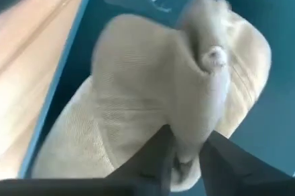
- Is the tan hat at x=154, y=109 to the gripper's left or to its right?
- Pretty sure it's left.
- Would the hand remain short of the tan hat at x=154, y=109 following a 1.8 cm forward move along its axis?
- no
